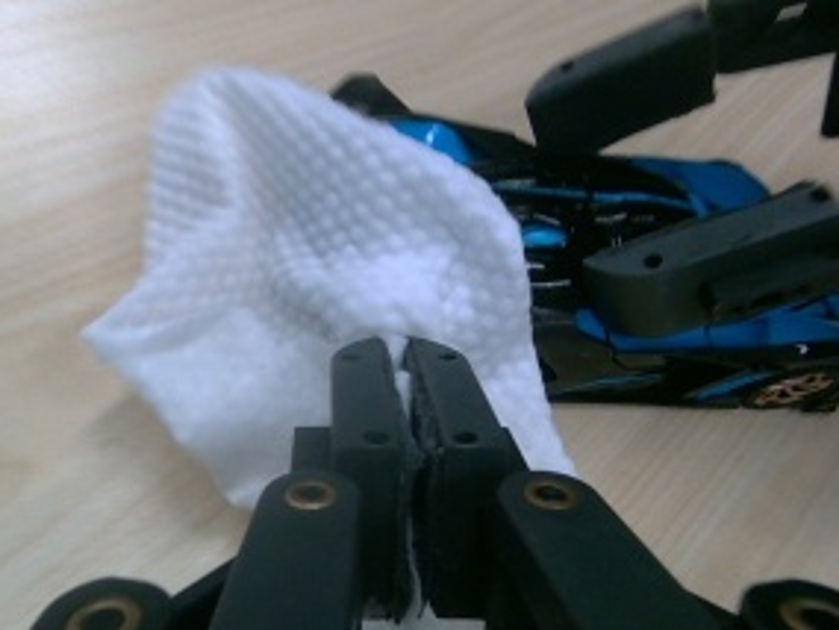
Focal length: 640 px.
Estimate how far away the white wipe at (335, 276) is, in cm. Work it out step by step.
Actual size ≈ 6.3 cm
Endpoints: (118, 300), (522, 256)
Size in pixels = √((522 - 118)² + (300 - 256)²) = 406 px
Depth = focal length · actual size / size in pixels = 640 · 6.3 / 406 = 9.9 cm
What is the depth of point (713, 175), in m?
0.163
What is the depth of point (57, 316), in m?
0.131
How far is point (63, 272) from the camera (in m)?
0.137
